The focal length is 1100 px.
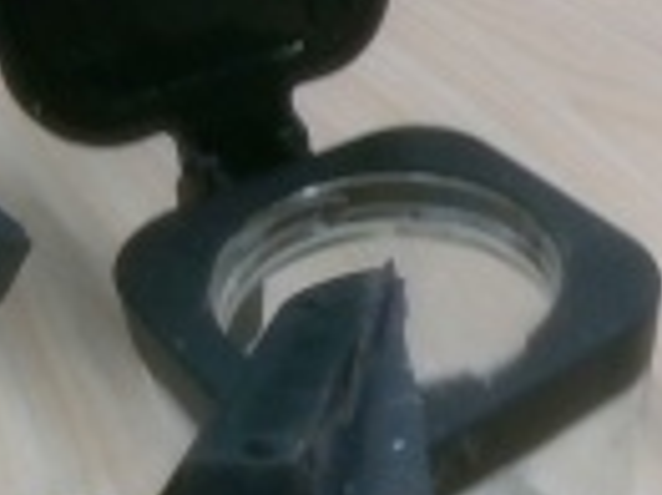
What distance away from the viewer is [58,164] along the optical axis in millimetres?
371

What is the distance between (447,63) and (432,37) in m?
0.022

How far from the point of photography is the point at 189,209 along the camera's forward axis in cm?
19.8

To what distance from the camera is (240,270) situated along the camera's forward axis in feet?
0.628

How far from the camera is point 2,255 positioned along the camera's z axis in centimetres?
22.4

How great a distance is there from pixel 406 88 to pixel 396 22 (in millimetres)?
52

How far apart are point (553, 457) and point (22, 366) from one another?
16.7 cm

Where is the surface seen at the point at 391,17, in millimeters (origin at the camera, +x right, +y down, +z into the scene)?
(25, -91, 441)

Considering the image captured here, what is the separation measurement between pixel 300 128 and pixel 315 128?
16.3 centimetres

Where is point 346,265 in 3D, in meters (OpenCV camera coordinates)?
(0.003, 0.003, 0.202)

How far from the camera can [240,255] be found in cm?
19.3

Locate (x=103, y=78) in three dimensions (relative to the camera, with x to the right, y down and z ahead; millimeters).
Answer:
(-37, -29, 199)

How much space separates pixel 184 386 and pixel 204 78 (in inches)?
2.41

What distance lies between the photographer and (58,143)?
14.96 inches

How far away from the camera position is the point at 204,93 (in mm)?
206

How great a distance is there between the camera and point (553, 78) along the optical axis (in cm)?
39.5

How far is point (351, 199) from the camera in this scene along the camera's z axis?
0.672 ft
